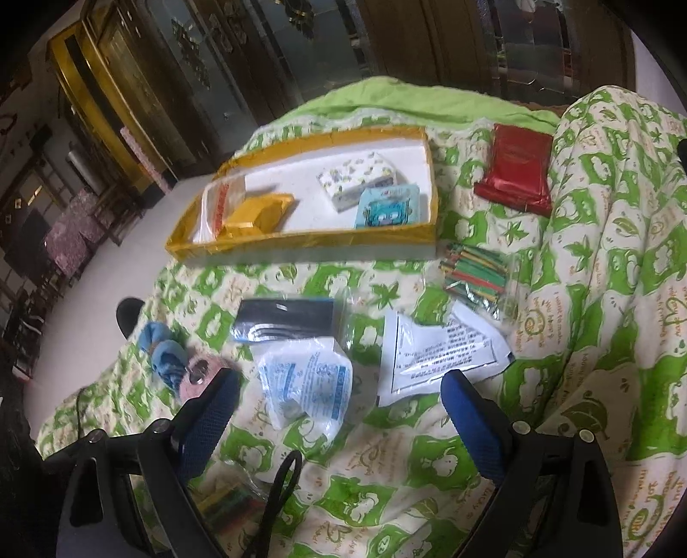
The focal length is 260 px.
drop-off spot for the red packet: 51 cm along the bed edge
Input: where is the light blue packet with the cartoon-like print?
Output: in the white box
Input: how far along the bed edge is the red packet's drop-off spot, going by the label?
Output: the label puts it at 51 cm along the bed edge.
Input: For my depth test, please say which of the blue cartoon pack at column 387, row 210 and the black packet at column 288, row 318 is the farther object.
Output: The blue cartoon pack
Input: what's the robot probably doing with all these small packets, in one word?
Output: sorting
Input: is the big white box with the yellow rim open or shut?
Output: open at the top
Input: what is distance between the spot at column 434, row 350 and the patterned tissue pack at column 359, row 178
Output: 181 mm
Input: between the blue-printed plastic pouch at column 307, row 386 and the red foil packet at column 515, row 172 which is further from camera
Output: The red foil packet
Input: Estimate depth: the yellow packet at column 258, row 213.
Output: 256 mm
